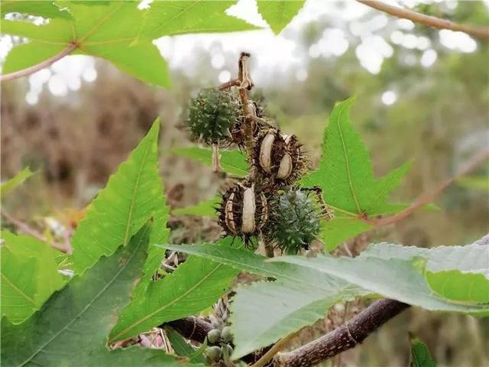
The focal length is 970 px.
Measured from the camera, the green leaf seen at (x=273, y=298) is 30.9 cm away.
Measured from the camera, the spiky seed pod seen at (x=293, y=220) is 37.5 cm away.
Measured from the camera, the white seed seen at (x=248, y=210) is 36.3 cm away.
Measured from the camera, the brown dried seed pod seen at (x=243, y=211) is 36.4 cm away.
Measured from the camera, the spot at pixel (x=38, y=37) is 48.0 cm away.
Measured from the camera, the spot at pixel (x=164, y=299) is 35.5 cm away.
